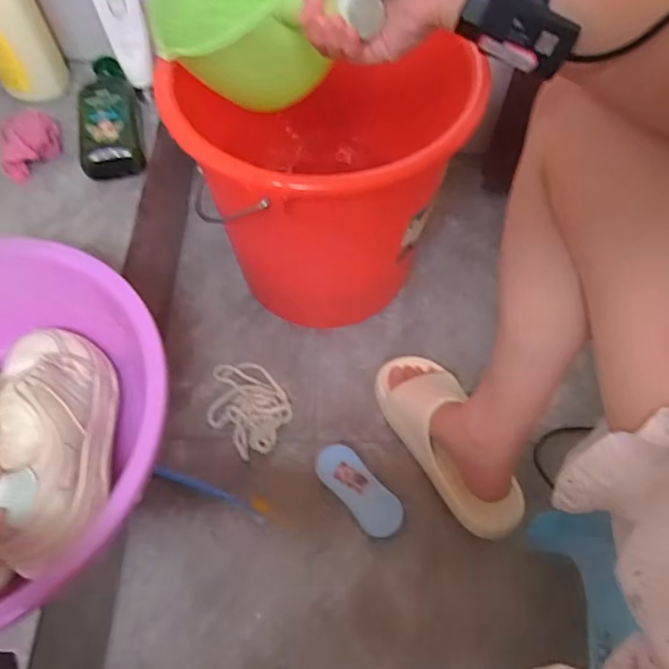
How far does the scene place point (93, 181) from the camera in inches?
28.29

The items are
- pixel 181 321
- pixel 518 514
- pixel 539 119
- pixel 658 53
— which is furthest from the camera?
pixel 181 321

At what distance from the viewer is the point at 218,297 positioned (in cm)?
87.0

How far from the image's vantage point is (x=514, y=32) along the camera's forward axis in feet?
1.07

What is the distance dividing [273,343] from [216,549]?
0.960 feet

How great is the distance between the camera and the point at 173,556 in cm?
68.4

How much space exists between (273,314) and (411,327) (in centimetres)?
21.1

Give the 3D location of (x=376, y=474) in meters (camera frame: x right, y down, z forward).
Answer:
(0.055, 0.182, 0.719)

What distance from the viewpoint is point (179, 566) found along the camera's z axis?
0.68 m

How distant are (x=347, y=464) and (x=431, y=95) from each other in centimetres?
52.1

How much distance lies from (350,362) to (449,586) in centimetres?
31.9

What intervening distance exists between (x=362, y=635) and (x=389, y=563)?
0.09 m

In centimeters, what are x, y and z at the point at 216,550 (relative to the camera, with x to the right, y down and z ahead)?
(-14.7, 27.0, 69.0)

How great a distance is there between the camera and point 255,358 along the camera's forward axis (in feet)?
2.63

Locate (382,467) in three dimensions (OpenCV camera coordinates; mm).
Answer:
(63, 175, 725)

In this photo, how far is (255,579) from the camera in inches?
26.50

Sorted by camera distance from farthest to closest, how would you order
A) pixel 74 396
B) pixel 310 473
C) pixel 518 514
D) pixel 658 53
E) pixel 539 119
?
pixel 310 473
pixel 518 514
pixel 74 396
pixel 539 119
pixel 658 53

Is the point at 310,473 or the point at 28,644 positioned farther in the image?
the point at 310,473

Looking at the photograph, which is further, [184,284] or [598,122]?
[184,284]

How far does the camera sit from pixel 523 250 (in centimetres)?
50.2

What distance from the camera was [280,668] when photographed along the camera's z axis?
625 mm

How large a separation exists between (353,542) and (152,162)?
0.57m

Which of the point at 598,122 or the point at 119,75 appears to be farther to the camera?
the point at 119,75
